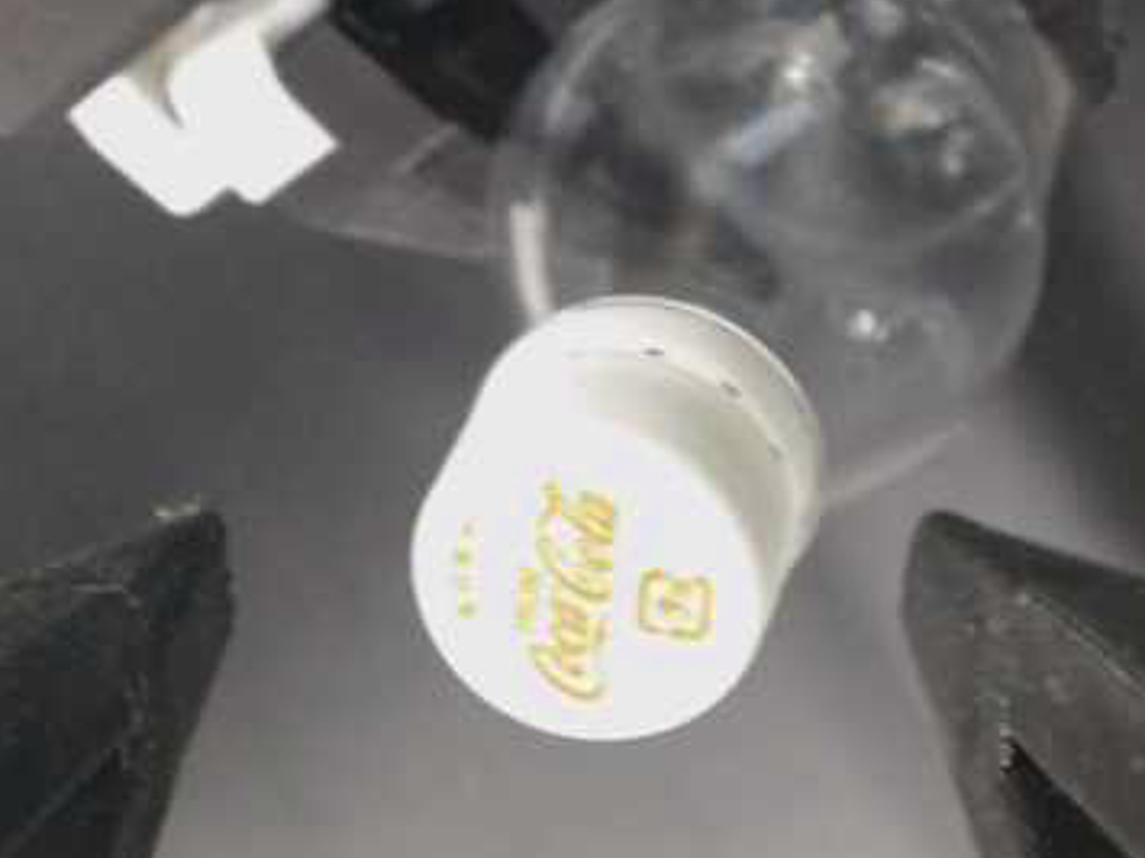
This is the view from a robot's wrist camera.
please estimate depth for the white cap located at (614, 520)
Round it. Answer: approximately 17 cm
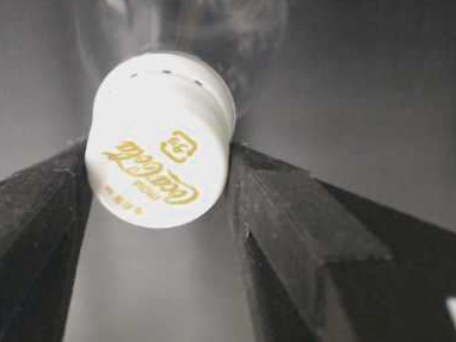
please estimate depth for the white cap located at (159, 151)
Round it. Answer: approximately 16 cm
